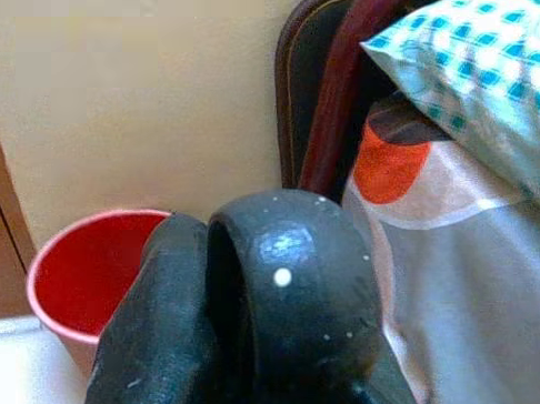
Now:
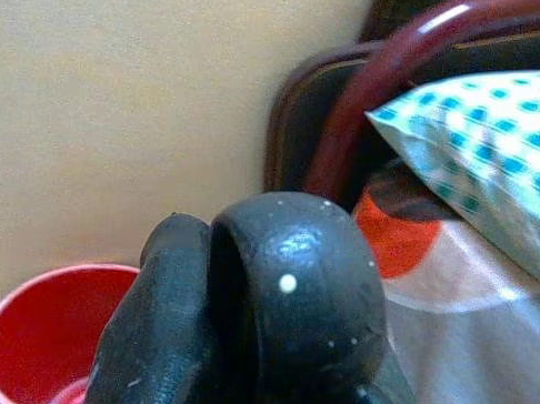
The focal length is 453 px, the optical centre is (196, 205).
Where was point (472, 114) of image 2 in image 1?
[457, 32]
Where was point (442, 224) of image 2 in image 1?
[432, 145]
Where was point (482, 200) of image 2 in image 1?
[466, 116]
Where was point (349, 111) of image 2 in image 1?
[346, 42]
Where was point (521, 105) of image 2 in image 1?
[505, 17]
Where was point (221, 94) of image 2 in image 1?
[227, 39]
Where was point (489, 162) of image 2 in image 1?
[469, 77]
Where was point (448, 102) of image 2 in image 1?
[436, 23]
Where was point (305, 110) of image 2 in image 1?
[308, 47]
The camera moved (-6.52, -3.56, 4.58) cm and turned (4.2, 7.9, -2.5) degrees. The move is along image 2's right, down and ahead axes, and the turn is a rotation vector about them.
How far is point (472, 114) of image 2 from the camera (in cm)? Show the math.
Same point in image 1: (457, 32)
Lens distortion: small
With the camera's turn undone = (457, 32) rotated by (-4.2, -7.9, 2.5) degrees = (380, 88)
Parallax in x = 380 − 472 = -92 px
Pixels from centre = 380 − 196 = 184 px
Depth = (focal length × move right − pixels from centre × move ahead) ÷ parallax = (453 × (-6.52) − 184 × 4.58) ÷ (-92) = (-2953.56 − 842.72) ÷ (-92) = -3796.28 ÷ (-92) = 41.3 cm
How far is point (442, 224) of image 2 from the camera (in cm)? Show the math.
Same point in image 1: (432, 145)
Lens distortion: small
With the camera's turn undone = (432, 145) rotated by (-4.2, -7.9, 2.5) degrees = (358, 189)
Parallax in x = 358 − 442 = -84 px
Pixels from centre = 358 − 196 = 162 px
Depth = (focal length × move right − pixels from centre × move ahead) ÷ parallax = (453 × (-6.52) − 162 × 4.58) ÷ (-84) = (-2953.56 − 741.96) ÷ (-84) = -3695.52 ÷ (-84) = 44.0 cm
